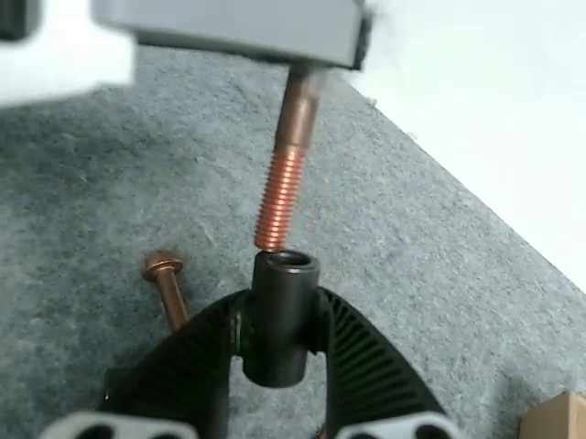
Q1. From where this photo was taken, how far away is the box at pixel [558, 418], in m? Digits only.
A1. 0.231

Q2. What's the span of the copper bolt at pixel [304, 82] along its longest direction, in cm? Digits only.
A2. 5.4

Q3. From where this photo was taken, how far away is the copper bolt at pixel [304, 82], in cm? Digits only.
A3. 11.9

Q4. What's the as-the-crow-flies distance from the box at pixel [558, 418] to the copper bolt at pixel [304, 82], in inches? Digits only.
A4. 9.3

